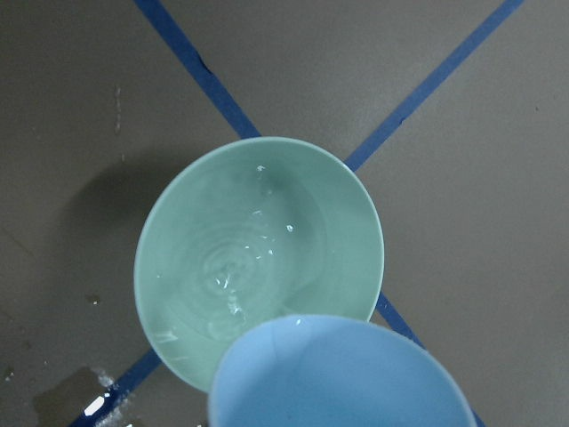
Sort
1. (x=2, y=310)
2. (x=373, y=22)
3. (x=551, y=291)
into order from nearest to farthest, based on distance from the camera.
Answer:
(x=2, y=310) → (x=373, y=22) → (x=551, y=291)

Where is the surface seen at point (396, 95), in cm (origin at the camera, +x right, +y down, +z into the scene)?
(6.9, -7.2, 25.3)

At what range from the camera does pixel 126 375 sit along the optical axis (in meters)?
0.211

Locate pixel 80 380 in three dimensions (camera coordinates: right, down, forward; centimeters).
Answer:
(-10.1, 8.3, 20.3)

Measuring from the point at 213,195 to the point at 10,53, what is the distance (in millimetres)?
107

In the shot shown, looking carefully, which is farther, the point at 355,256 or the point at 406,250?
the point at 406,250

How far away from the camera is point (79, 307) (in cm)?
19.9

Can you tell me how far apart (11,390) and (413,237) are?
0.779 ft

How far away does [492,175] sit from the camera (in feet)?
0.954

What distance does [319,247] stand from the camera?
0.765 feet

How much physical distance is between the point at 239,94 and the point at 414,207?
13.4 cm

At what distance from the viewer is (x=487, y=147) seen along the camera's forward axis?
0.286 metres

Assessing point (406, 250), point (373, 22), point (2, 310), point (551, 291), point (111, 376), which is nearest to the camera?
point (2, 310)

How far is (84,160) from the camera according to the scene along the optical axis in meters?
0.192

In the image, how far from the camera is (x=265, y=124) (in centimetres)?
22.3

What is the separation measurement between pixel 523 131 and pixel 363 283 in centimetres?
18.3

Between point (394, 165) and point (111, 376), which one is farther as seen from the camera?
point (394, 165)

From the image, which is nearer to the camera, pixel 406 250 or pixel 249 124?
pixel 249 124

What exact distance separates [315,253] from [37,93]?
0.157 metres

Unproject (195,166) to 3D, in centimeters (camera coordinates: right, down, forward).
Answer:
(-3.7, -1.8, 16.7)

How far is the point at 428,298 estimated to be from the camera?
0.919ft

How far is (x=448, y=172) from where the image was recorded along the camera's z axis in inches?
10.82

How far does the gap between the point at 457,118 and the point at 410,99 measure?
41mm
